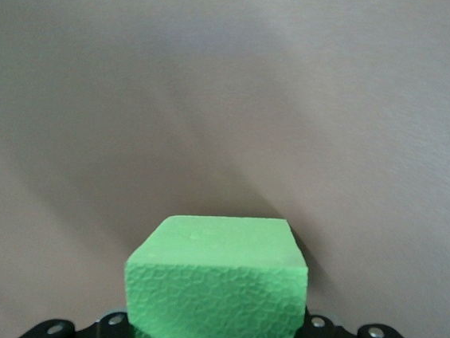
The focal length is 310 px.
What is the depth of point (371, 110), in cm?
13.8
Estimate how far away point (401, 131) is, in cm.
13.7
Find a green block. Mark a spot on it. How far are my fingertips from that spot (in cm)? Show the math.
Where the fingertips would meet: at (225, 301), depth ≈ 16.4 cm
Green block: at (216, 284), depth ≈ 10.7 cm
Ahead = object depth - fingertip depth = 10.7 - 16.4 = -5.7 cm
Right of the fingertips ≈ 0.1 cm
Down from the fingertips ≈ -2.7 cm
Straight-line distance = √(ahead² + right² + down²) = √((-5.7)² + 0.1² + (-2.7)²) = 6.3 cm
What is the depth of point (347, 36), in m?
0.133
